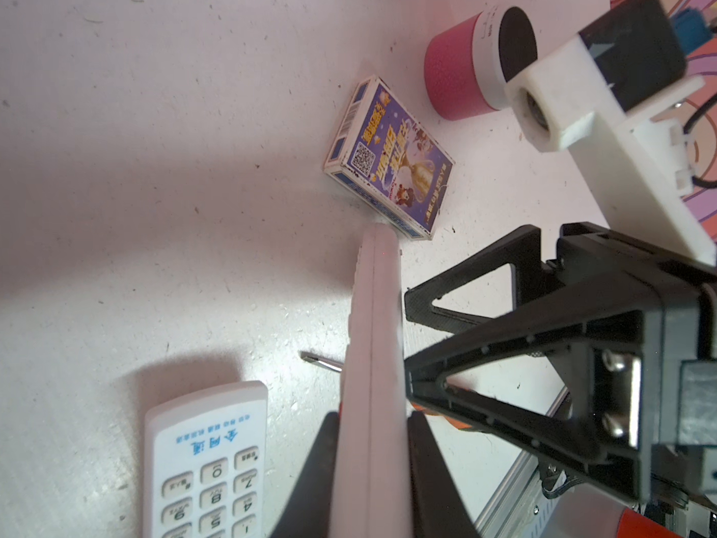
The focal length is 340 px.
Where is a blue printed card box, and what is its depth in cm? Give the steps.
Position in the image: (390, 156)
Edge pixels: (363, 201), (421, 125)
Apparent span = √((421 - 363)² + (201 - 125)²) = 96 px
Real span ≈ 6.3 cm
Depth = focal length × real span / apparent span = 340 × 6.3 / 96 = 22.3 cm
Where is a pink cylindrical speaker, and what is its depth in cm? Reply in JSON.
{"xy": [453, 75], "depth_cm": 23.5}
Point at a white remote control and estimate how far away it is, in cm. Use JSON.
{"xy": [374, 335], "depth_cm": 10.8}
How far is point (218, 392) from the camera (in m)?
0.149
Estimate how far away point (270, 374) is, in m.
0.186
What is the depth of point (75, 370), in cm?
13.2
